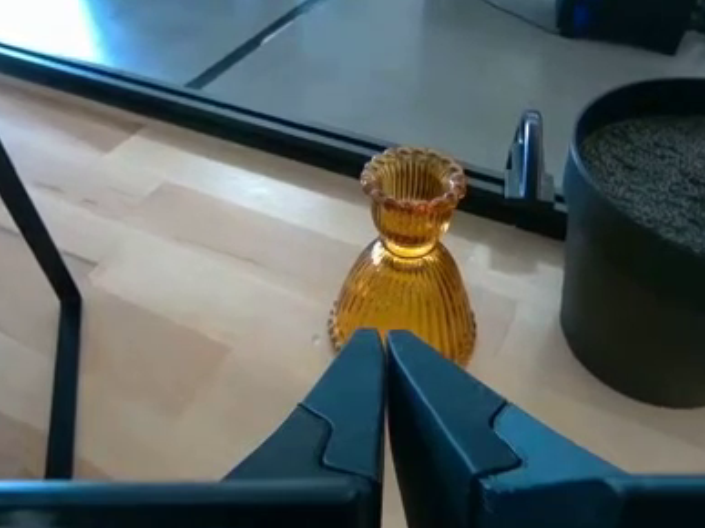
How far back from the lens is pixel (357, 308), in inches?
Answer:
I'd estimate 10.4 in.
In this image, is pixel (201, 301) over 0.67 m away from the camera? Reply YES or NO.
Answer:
NO.
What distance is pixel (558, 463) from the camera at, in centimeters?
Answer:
Estimated at 6.3 cm.
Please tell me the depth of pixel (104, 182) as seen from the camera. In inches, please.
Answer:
14.4 in.
